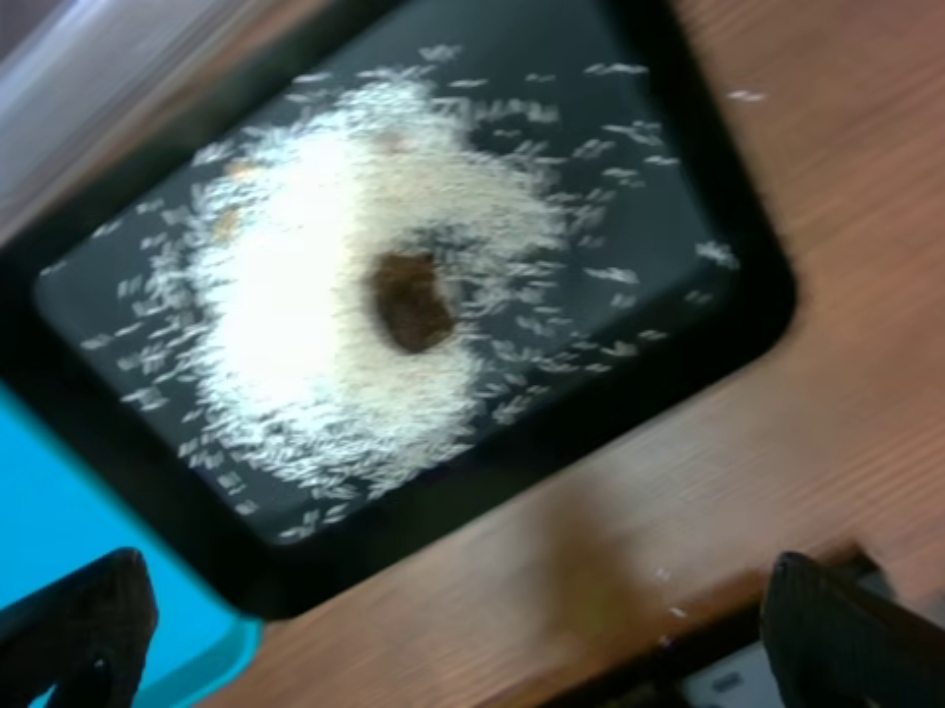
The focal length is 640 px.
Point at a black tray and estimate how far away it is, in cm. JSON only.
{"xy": [34, 305], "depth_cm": 26.0}
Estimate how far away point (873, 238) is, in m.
0.27
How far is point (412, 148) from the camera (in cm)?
24.5
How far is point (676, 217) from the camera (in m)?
0.26
